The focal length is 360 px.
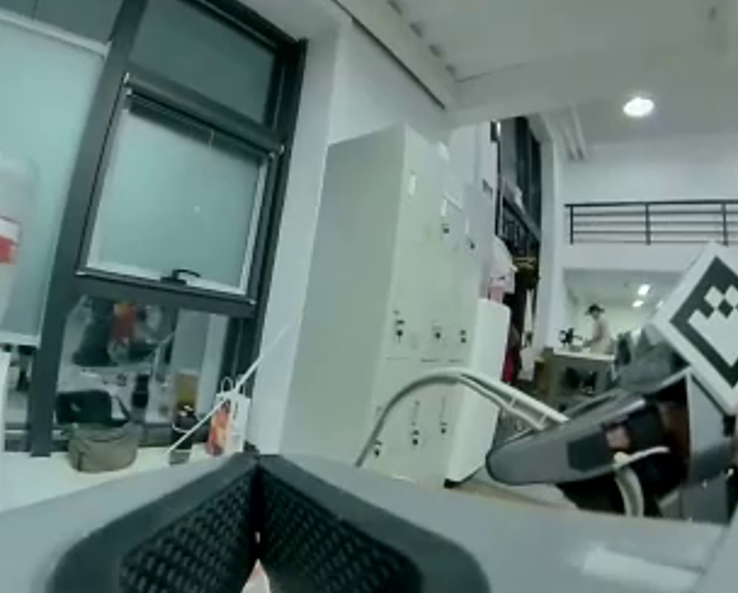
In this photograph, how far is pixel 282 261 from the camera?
171.0 cm

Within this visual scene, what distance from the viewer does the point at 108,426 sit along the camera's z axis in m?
1.34

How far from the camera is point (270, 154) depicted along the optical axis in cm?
172.3

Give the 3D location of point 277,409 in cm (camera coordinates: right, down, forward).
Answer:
(-38.7, 51.1, 157.2)

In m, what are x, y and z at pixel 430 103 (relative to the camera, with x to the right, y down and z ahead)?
(0.504, -1.382, 2.552)

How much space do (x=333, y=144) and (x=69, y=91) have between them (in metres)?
1.16

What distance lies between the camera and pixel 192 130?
1.42m

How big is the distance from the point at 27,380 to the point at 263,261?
1.18 metres

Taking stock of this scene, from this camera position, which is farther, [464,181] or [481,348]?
[481,348]

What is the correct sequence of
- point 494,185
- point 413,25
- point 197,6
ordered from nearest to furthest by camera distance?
point 197,6 → point 413,25 → point 494,185

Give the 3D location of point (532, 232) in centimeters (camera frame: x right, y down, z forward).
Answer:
(278.9, -104.3, 625.6)

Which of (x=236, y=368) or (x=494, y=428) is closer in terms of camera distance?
(x=236, y=368)

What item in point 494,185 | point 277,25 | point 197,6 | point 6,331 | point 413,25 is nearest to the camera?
point 6,331

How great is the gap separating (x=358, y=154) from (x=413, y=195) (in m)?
0.32

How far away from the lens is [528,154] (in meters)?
6.16

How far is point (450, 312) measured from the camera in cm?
173.5

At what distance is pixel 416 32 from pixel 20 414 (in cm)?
304.0

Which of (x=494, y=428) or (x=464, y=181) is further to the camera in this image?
(x=494, y=428)

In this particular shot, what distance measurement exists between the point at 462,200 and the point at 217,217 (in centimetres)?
119.3

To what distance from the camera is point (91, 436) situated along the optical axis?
38.56 inches

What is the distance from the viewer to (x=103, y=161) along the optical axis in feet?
3.47

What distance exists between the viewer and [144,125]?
1.23 meters

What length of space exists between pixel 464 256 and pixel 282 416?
45.01 inches
